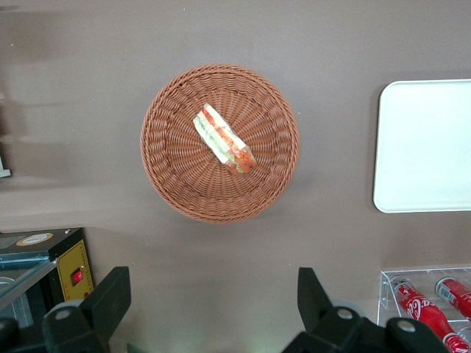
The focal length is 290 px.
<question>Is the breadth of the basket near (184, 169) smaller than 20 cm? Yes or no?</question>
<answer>No.</answer>
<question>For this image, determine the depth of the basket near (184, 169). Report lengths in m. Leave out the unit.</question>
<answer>0.574</answer>
